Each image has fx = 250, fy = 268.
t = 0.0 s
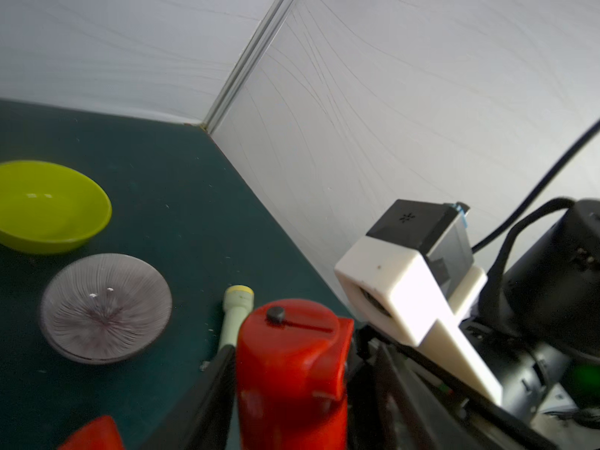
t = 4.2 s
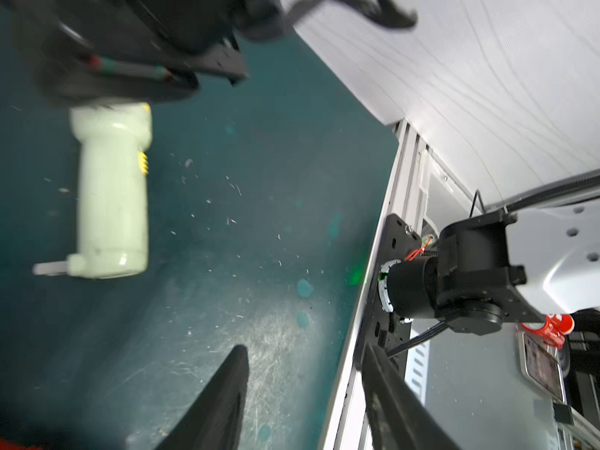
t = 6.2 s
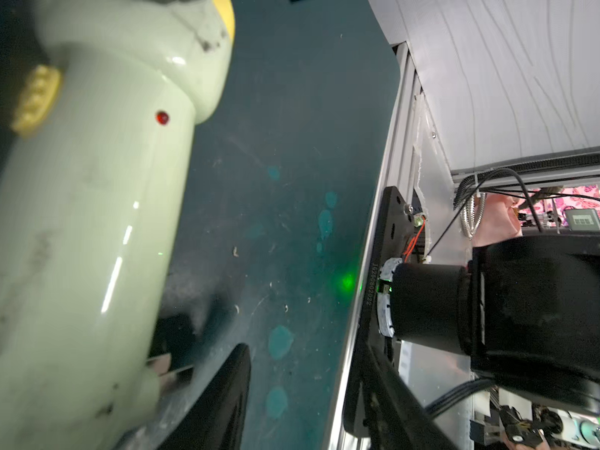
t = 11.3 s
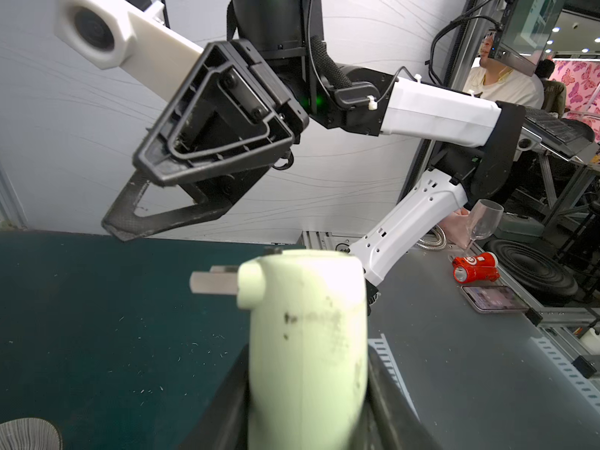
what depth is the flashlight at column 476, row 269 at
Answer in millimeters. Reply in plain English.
From the viewpoint of this photo, the flashlight at column 476, row 269 is 645 mm away.

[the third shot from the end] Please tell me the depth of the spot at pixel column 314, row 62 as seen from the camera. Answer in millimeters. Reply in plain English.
From where the picture was taken, the spot at pixel column 314, row 62 is about 363 mm away.

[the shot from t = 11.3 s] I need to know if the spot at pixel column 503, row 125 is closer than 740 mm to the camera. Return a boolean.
True

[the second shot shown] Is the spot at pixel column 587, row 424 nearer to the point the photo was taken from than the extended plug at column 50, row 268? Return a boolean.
False

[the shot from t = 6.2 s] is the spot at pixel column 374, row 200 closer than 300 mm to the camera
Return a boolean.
True

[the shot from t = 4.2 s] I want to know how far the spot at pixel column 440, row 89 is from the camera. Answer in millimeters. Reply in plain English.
The distance from the camera to the spot at pixel column 440, row 89 is 408 mm.

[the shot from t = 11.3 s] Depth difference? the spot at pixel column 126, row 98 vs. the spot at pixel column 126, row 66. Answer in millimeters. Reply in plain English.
The spot at pixel column 126, row 98 is farther from the camera than the spot at pixel column 126, row 66 by 373 mm.

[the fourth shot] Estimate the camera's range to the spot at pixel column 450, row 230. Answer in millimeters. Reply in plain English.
From where the picture was taken, the spot at pixel column 450, row 230 is about 808 mm away.

